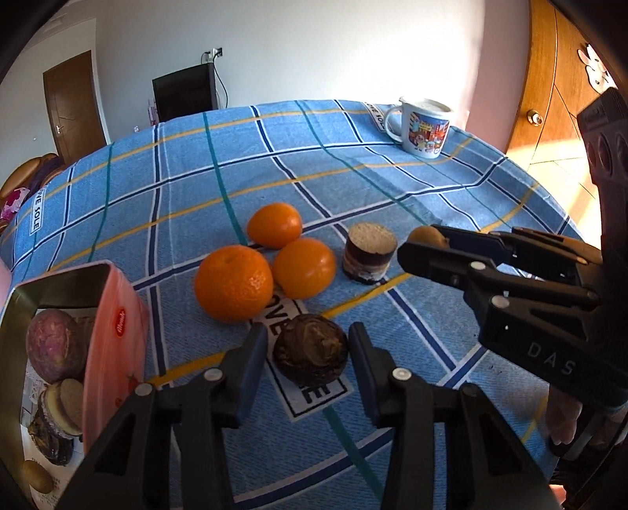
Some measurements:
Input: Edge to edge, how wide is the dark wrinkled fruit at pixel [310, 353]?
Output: Roughly 3.5 centimetres
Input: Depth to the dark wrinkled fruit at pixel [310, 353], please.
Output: Roughly 10.6 centimetres
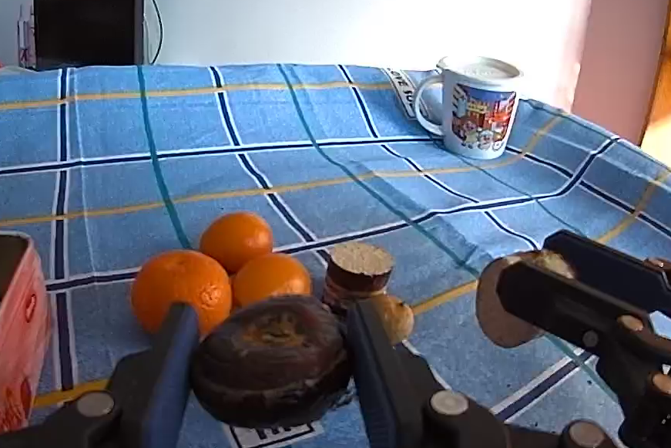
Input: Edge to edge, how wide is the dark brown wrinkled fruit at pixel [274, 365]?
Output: Roughly 3.6 centimetres
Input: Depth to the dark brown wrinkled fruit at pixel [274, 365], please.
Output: Roughly 10.0 centimetres
